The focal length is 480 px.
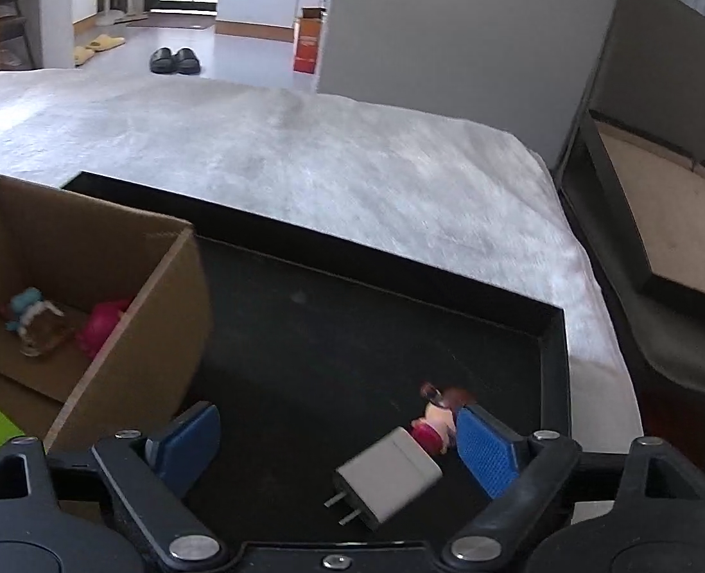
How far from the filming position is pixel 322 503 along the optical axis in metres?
0.23

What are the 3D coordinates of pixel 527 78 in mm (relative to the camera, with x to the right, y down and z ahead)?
(575, -678, 1390)

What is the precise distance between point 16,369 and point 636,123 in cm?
83.2

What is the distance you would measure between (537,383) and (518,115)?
55.34 inches

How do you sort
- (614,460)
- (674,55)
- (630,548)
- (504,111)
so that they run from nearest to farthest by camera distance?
(630,548), (614,460), (674,55), (504,111)

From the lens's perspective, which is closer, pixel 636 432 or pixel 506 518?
pixel 506 518

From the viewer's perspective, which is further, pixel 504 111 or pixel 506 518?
pixel 504 111

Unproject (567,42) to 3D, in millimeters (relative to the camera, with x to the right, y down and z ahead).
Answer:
(695, -782, 1284)

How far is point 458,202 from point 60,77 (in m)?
0.64

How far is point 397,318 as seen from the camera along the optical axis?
0.33 m

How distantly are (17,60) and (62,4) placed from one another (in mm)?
283

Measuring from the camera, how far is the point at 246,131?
53.1cm

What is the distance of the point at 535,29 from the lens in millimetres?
1275

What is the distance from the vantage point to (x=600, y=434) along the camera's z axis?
11.18 inches

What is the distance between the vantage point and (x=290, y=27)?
2336 mm

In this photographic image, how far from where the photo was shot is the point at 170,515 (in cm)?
6.1

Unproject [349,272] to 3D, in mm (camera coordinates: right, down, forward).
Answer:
(-2, -10, 345)

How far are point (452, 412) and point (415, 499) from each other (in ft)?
0.17

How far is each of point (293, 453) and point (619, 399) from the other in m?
0.24

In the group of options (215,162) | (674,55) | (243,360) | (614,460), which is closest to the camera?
(614,460)

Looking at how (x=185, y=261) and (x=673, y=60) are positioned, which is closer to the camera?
(x=185, y=261)

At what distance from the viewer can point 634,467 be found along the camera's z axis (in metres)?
0.07

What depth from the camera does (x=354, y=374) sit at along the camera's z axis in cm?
28.9
